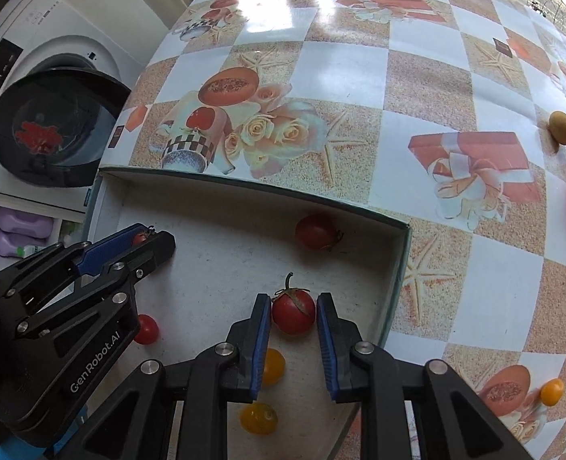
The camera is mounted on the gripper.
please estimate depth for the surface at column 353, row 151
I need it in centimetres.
roughly 13cm
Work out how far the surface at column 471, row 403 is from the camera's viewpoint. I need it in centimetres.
roughly 4cm
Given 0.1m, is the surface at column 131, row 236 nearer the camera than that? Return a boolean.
false
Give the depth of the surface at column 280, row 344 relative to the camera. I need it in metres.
roughly 0.13m
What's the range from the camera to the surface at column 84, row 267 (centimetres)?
roughly 11cm
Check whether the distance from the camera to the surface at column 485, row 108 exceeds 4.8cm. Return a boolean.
true
